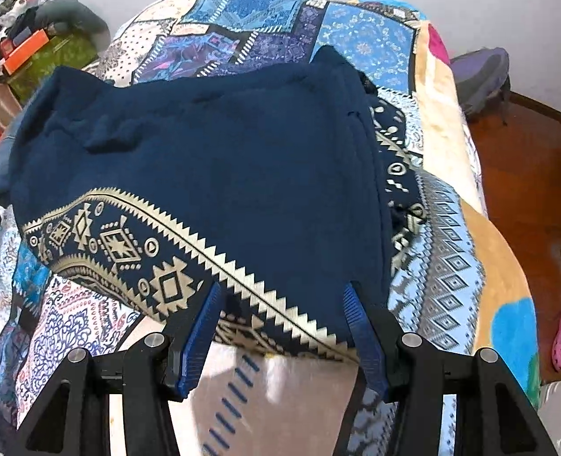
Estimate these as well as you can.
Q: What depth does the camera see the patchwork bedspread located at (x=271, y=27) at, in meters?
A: 0.423
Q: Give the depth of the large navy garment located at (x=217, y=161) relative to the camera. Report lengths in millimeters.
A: 169
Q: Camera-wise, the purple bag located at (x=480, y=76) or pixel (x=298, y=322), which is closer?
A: pixel (x=298, y=322)
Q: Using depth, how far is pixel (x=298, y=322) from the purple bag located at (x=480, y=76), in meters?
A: 1.300
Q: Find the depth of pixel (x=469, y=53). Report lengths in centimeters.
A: 85.0
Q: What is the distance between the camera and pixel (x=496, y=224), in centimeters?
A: 78.7
